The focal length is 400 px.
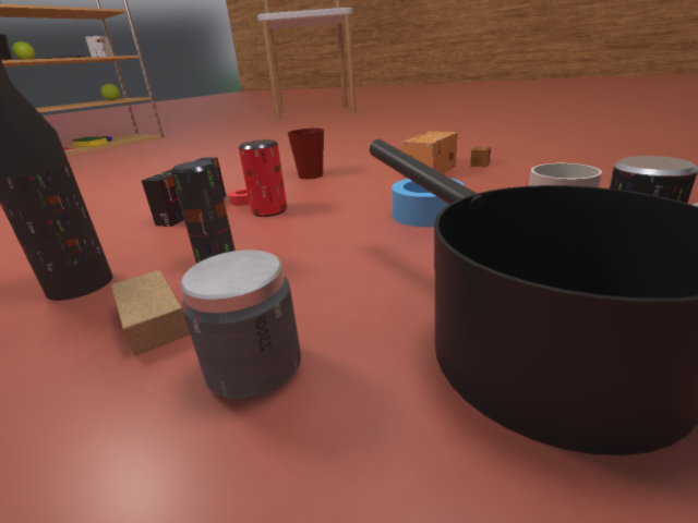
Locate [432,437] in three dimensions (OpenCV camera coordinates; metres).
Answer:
(0.056, 0.119, 0.267)

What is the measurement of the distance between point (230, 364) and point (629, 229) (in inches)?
13.73

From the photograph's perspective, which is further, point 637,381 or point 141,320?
point 141,320

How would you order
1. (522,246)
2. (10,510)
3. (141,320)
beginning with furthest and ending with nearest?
(522,246) → (141,320) → (10,510)

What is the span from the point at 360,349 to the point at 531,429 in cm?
14.9

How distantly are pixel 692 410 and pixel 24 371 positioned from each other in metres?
0.52

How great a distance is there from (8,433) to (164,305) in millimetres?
145

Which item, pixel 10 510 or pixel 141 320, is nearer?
pixel 10 510

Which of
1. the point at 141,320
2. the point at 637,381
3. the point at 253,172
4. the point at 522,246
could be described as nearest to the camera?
the point at 637,381

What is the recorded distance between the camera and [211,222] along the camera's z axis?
0.49 metres

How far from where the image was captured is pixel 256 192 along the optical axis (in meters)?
0.67

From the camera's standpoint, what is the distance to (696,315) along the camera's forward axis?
19.5 cm

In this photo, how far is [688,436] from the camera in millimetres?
253

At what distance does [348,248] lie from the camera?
54.8 cm

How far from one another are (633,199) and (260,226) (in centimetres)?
50.4

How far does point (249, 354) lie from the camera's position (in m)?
0.29

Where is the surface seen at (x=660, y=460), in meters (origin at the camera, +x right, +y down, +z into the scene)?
(0.189, 0.121, 0.240)

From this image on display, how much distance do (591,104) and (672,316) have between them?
1859 millimetres

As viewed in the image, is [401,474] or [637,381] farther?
[401,474]

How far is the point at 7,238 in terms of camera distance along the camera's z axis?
2.286 feet

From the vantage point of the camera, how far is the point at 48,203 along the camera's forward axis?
1.422ft

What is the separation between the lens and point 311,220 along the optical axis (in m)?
0.66

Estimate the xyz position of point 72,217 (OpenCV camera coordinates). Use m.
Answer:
(-0.319, -0.051, 0.456)
